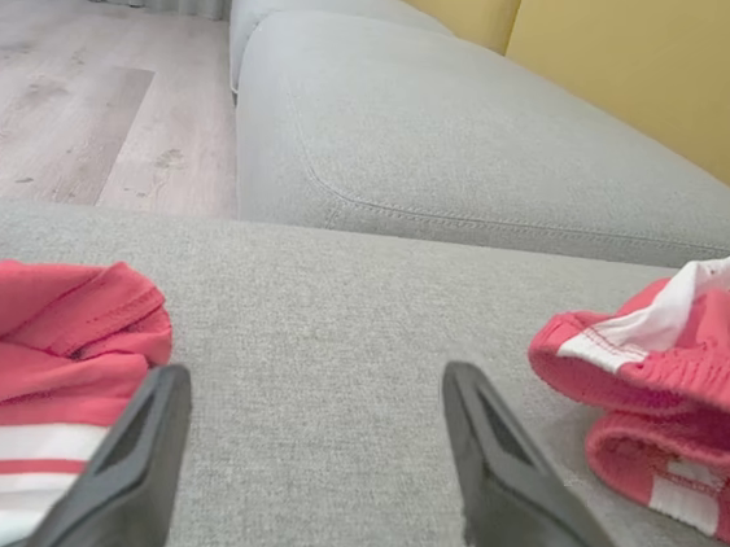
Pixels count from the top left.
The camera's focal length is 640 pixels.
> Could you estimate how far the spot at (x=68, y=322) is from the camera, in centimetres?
17.5 cm, roughly.
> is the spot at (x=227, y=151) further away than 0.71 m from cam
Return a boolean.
true
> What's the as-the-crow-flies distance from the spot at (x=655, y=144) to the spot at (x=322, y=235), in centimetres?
The distance is about 66.3 cm.
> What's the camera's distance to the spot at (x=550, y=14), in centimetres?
Depth: 141.7 cm.
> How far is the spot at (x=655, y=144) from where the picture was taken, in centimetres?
87.6 cm or so.
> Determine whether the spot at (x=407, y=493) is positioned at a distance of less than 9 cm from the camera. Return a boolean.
false
